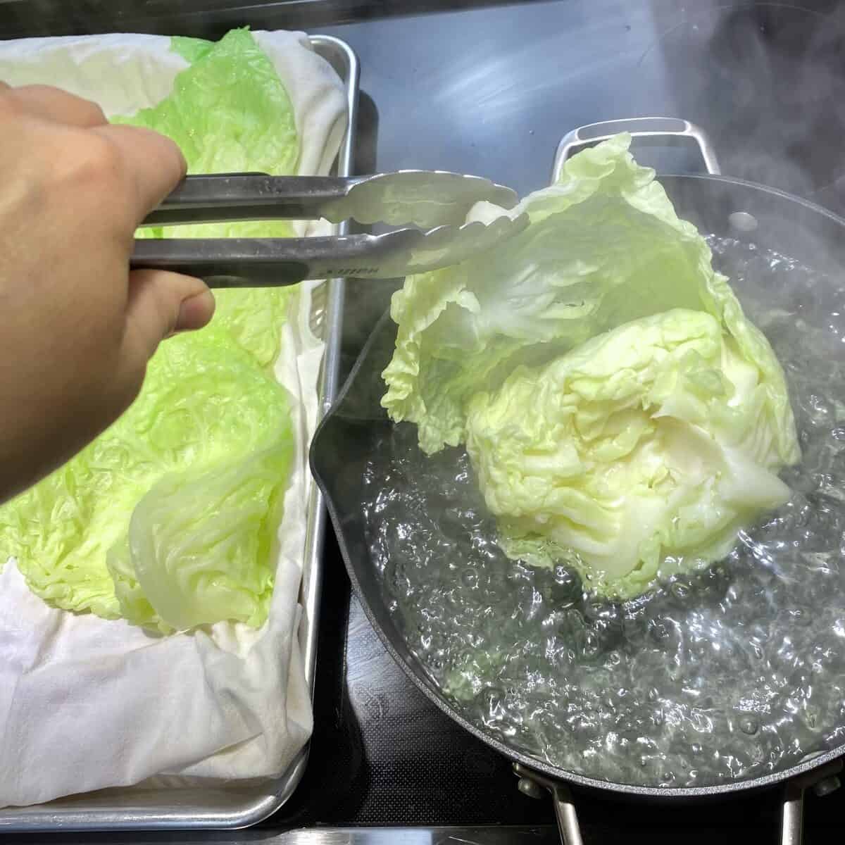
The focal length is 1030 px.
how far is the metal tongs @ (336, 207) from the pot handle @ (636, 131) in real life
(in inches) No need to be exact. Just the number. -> 11
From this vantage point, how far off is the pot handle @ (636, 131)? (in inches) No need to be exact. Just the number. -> 25
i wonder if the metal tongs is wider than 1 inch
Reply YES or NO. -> YES
